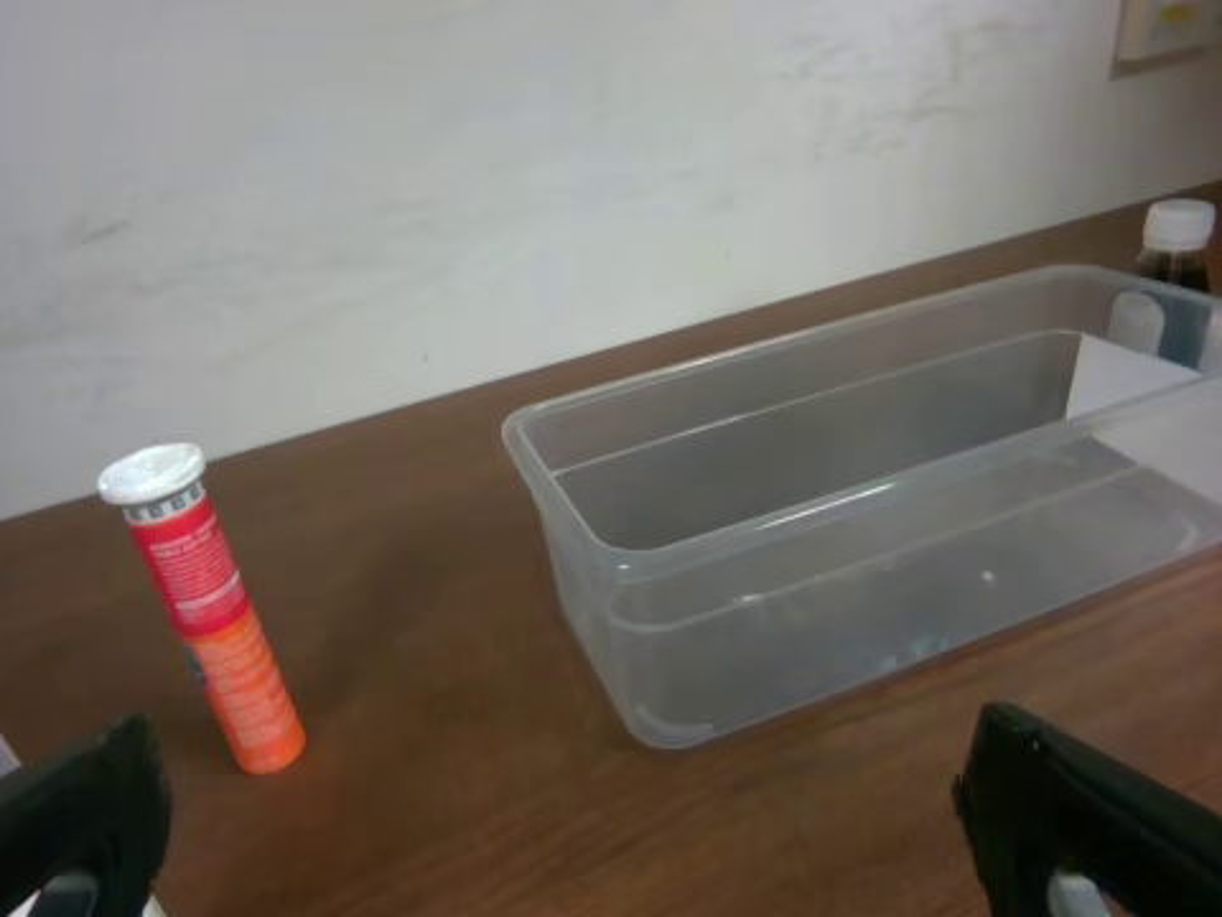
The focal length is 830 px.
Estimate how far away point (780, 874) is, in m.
0.265
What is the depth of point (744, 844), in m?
0.276
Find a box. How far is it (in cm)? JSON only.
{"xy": [833, 497], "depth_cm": 28.0}
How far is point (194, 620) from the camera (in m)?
0.296
